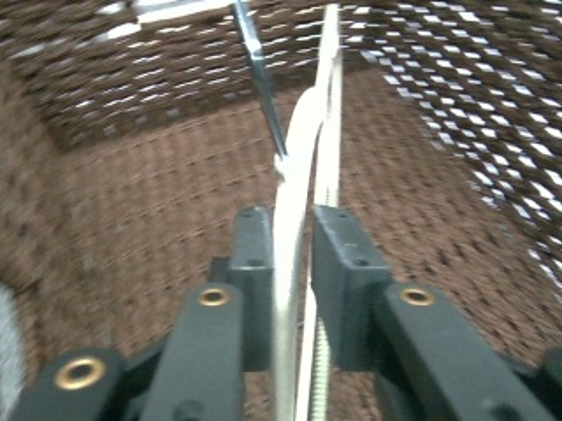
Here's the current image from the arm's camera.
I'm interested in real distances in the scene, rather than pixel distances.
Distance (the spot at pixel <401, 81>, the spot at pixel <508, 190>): 12.0 centimeters
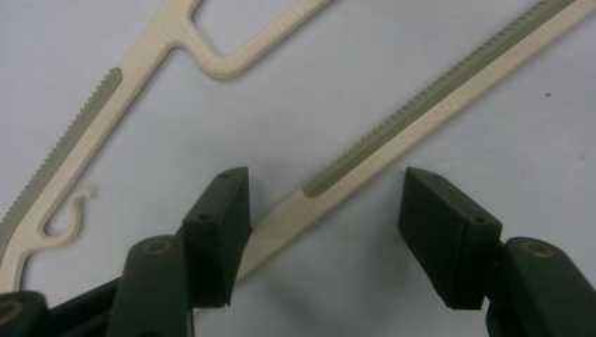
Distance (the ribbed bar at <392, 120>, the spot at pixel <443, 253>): 4.9 centimeters
